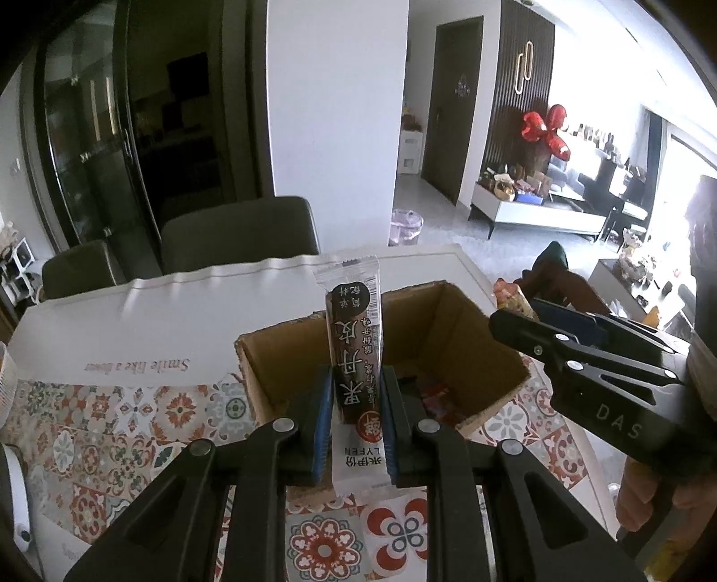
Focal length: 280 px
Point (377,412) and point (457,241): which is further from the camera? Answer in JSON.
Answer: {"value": "point (457,241)"}
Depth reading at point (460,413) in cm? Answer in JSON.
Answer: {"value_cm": 32}
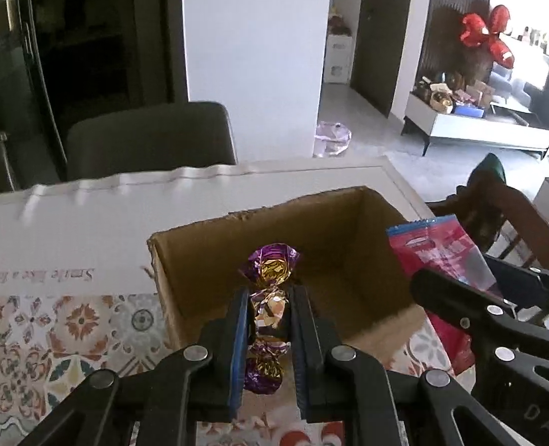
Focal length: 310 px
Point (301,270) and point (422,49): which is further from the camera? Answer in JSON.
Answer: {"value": "point (422,49)"}
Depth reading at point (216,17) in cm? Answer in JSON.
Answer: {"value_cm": 99}
